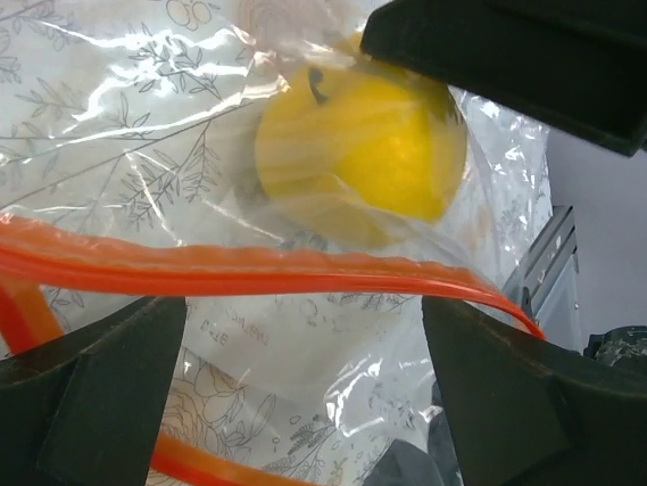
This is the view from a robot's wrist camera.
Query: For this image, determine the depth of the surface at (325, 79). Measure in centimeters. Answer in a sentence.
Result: From the look of it, the surface at (325, 79) is 15.6 cm from the camera.
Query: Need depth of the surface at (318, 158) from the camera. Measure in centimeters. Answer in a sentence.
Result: The camera sees the surface at (318, 158) at a depth of 15.6 cm.
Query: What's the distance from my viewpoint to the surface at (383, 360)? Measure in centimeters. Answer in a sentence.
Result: Along the camera's viewing axis, the surface at (383, 360) is 26.0 cm out.
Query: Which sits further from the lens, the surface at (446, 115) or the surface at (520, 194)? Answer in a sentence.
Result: Comparing how far the surface at (520, 194) and the surface at (446, 115) are from the camera, the farther is the surface at (520, 194).
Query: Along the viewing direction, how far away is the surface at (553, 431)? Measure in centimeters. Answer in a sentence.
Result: The distance from the camera to the surface at (553, 431) comes out to 7.3 cm.
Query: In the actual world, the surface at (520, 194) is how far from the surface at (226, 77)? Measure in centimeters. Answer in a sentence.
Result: The real-world distance between the surface at (520, 194) and the surface at (226, 77) is approximately 34.9 cm.
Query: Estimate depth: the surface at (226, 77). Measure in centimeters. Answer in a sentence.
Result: Along the camera's viewing axis, the surface at (226, 77) is 17.6 cm out.
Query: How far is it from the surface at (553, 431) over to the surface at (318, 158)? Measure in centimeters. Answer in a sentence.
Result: The segment joining the surface at (553, 431) and the surface at (318, 158) has a length of 10.9 cm.
